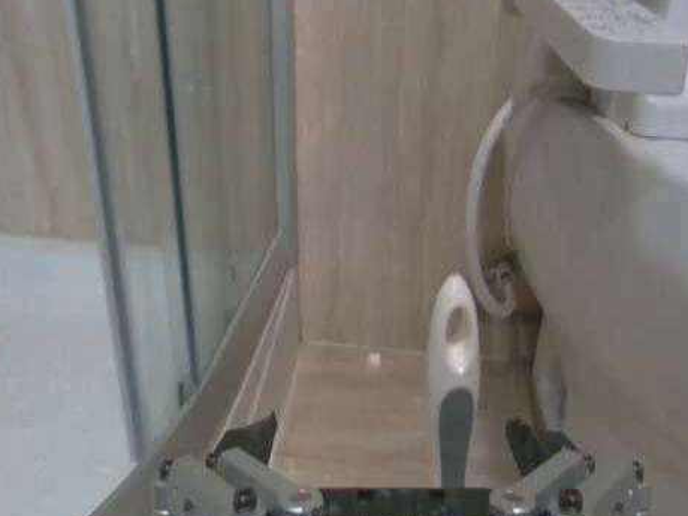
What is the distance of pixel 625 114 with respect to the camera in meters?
0.433

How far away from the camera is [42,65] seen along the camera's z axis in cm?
84.4

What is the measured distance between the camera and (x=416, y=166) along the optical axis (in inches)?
32.20

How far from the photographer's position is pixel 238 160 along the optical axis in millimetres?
756

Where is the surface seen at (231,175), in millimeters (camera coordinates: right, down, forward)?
(-166, -91, 736)

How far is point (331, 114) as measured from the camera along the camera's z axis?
819 mm

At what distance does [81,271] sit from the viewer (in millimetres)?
845

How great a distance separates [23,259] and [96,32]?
63.5 centimetres

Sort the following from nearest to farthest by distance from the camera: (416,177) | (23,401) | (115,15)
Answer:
1. (115,15)
2. (23,401)
3. (416,177)

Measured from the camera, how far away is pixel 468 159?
0.807 metres

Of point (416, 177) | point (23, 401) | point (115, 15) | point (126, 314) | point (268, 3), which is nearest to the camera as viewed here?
point (115, 15)

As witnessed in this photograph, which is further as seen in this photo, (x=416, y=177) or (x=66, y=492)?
(x=416, y=177)

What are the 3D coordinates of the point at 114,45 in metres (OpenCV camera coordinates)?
(-0.183, -0.127, 0.403)

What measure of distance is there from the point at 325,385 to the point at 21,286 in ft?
1.677

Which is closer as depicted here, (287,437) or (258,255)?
(287,437)

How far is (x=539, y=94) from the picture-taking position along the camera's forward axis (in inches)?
22.31

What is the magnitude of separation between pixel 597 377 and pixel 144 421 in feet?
1.549

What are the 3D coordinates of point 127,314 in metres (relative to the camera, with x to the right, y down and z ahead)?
(-0.193, 0.039, 0.445)

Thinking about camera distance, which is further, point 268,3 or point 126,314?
point 268,3

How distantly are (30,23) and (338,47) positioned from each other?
503 mm

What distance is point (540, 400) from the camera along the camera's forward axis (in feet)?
2.633

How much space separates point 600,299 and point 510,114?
0.653 feet

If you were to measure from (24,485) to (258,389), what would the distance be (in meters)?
0.315
